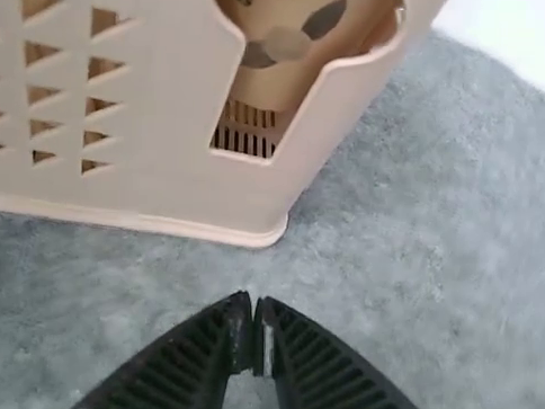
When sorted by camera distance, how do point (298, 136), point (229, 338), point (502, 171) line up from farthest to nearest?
point (502, 171) → point (298, 136) → point (229, 338)

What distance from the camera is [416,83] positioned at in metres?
0.303

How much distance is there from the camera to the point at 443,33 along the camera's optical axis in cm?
34.6

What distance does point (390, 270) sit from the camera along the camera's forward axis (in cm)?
22.6

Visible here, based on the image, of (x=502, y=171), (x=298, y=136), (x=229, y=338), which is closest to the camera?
(x=229, y=338)

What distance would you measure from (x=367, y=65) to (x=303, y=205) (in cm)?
9.8

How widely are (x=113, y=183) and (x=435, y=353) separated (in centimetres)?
14.7

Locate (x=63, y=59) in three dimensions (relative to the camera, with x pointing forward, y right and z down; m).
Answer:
(0.136, -0.055, -0.038)

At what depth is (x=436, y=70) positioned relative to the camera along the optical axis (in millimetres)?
317

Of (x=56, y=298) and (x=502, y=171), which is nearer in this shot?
(x=56, y=298)

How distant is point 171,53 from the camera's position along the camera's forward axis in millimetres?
134

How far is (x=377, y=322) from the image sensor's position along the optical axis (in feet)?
0.691

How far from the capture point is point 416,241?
0.239m

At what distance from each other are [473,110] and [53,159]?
241 millimetres

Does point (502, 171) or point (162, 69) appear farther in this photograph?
point (502, 171)

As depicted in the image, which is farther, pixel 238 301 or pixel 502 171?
pixel 502 171

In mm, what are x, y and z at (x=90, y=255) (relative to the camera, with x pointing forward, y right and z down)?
(187, -66, 18)

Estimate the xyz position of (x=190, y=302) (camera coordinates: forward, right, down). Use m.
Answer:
(0.190, -0.030, 0.036)

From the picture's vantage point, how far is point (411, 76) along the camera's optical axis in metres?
0.306

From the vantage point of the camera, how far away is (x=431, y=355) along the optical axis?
0.211 metres

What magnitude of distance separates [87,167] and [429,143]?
0.596ft

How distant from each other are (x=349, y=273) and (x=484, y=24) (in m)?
0.245

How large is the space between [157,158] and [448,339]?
14.4 cm
